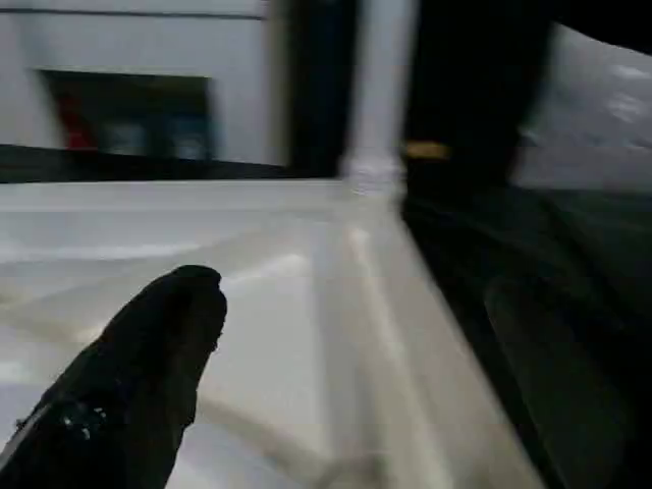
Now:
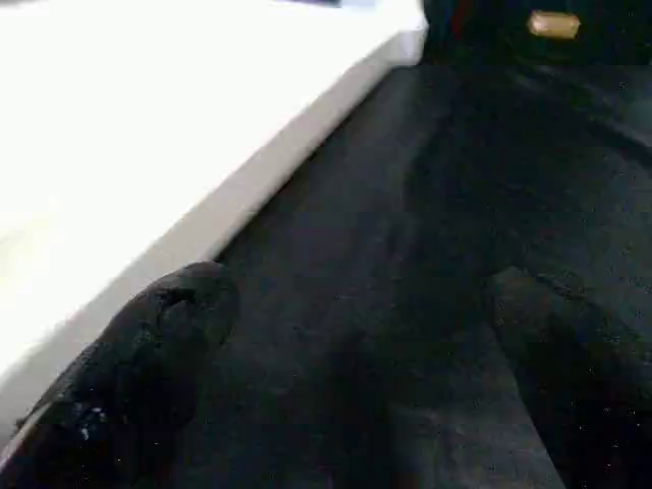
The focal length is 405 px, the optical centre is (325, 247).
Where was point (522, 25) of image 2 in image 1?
[397, 152]
